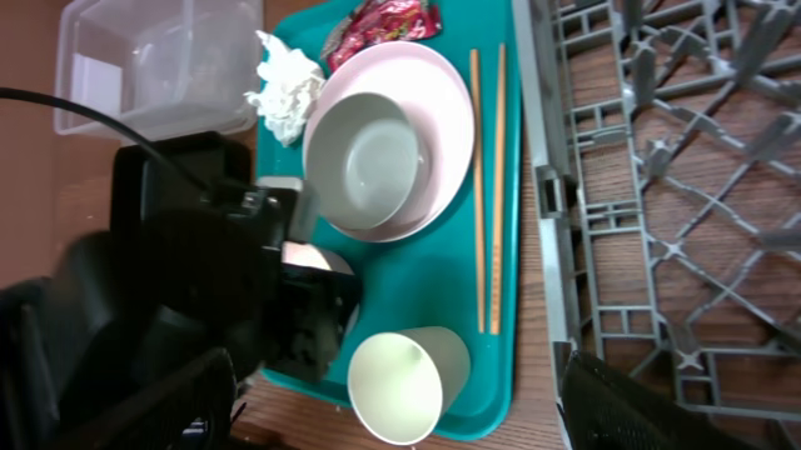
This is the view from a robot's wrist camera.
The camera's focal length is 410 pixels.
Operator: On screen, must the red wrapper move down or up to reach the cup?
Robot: down
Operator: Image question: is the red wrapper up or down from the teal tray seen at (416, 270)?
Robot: up
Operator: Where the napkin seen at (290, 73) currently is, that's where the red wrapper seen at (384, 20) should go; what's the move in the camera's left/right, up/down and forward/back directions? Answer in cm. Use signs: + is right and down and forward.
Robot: [-10.3, 2.4, 6.4]
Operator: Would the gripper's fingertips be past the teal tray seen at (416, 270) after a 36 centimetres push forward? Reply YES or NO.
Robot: YES.
